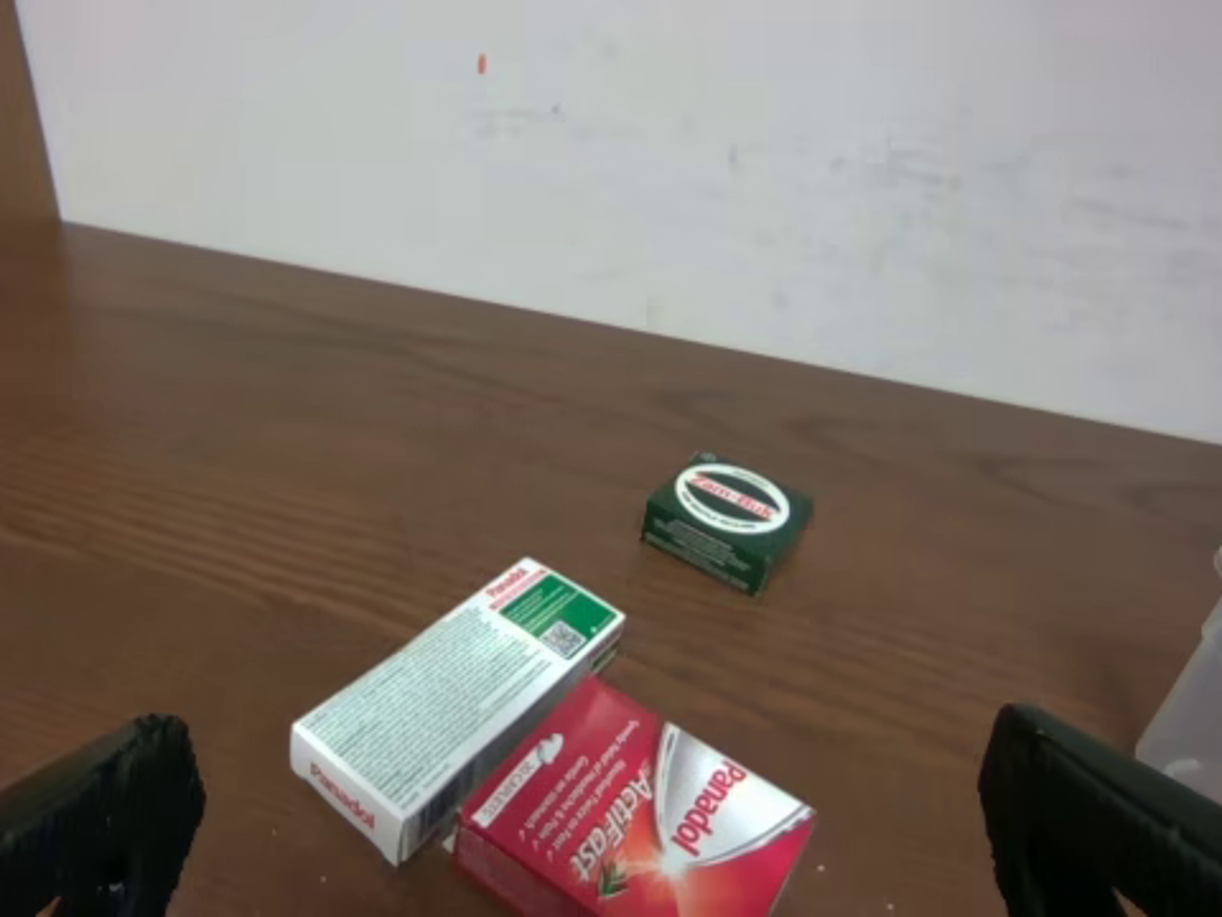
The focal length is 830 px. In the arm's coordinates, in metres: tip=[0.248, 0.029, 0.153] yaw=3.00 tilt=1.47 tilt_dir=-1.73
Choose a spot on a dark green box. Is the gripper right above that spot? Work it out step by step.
Dark green box: at (726, 520)
Spot straight below the gripper: below the image
Offset right in the image ≈ 0.092 m
Offset up in the image ≈ 0.246 m
Image right, in the arm's axes = (cos(yaw), sin(yaw)) = (cos(3.00), sin(3.00)) = (-0.990, 0.141)
Image up, in the arm's axes = (-sin(yaw), cos(yaw)) = (-0.141, -0.990)
Move = offset right × image right + offset up × image up = 0.092 × (-0.990, 0.141) + 0.246 × (-0.141, -0.990) = (-0.126, -0.231) m
Target = tip + move = (0.248, 0.029) + (-0.126, -0.231) = (0.122, -0.202) m
Distance to move = √((-0.126)² + (-0.231)²) = 0.263 m
Lined up (within 0.02 m)? 0.263 ≥ 0.02, so no
